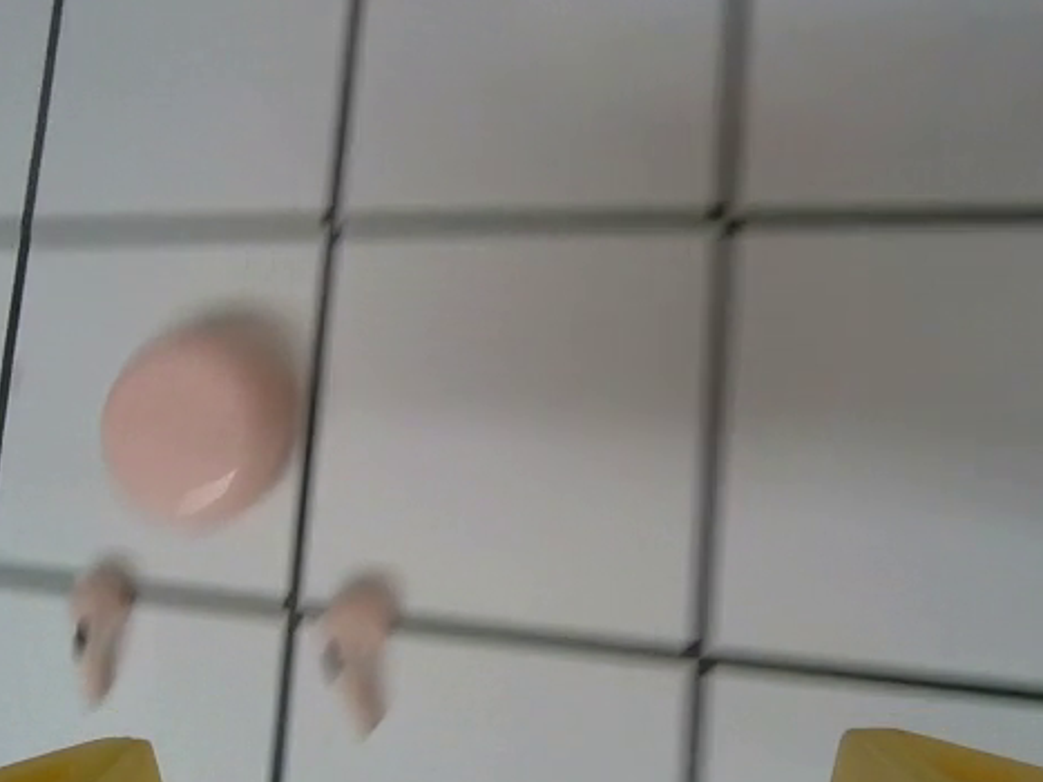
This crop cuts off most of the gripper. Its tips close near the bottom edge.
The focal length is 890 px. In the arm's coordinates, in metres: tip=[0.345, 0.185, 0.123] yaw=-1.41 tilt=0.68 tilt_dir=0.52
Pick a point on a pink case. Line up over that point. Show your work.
Pink case: pixel (197, 427)
Going straight down, the gripper lands at: (626, 684)
Gap right in the picture ≈ -0.097 m
Gap up in the picture ≈ 0.061 m
Picture right, in the arm's axes = (cos(yaw), sin(yaw)) = (cos(-1.41), sin(-1.41)) = (0.160, -0.987)
Picture up, in the arm's axes = (-sin(yaw), cos(yaw)) = (0.987, 0.160)
Move = gap right * picture right + gap up * picture up = -0.097 * (0.160, -0.987) + 0.061 * (0.987, 0.160) = (0.045, 0.105) m
Target = tip + move = (0.345, 0.185) + (0.045, 0.105) = (0.390, 0.290) m
Distance to move = sqrt(0.045^2 + 0.105^2) = 0.114 m
Lined up before the move (within 0.02 m)? 0.114 >= 0.02, so no
